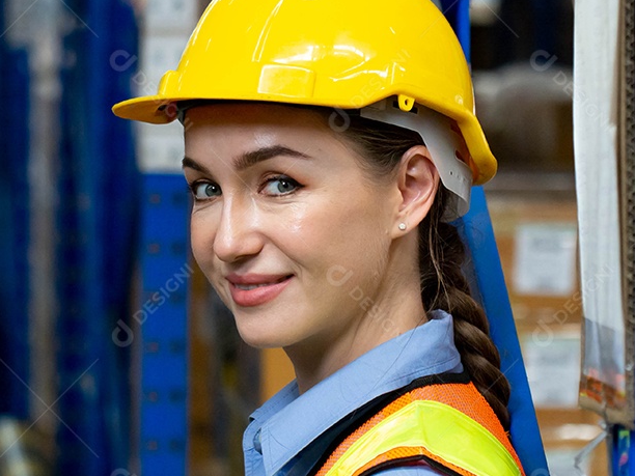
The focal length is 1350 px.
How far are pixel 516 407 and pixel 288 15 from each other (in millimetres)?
611

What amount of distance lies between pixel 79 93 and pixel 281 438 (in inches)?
123

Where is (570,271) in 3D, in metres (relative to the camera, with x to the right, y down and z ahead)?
(0.71, 0.09, 3.81)

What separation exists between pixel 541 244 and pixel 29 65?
3087mm

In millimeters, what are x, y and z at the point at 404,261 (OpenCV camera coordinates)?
(109, 30, 1706)

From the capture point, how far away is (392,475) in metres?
1.40

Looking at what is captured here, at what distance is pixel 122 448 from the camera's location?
13.1ft

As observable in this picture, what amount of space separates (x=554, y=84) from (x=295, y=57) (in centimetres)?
349

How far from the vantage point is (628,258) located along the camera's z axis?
1.43 meters

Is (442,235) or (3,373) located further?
(3,373)

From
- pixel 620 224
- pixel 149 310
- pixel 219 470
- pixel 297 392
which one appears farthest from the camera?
pixel 219 470

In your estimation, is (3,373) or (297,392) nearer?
(297,392)

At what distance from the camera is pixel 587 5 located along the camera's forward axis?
1.48 m

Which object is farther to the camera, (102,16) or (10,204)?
(10,204)

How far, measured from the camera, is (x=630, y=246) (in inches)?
56.2

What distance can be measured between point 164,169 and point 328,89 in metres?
1.98

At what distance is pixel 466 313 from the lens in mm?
1803

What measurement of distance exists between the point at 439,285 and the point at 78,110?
9.79 feet

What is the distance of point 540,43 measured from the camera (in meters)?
9.41

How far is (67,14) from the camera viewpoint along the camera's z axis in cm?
479

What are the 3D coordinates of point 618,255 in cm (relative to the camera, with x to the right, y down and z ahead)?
(31, 2, 142)

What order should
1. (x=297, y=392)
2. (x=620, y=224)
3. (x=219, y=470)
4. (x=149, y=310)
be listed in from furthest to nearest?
(x=219, y=470) > (x=149, y=310) > (x=297, y=392) > (x=620, y=224)

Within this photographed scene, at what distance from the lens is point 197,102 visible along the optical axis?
172cm
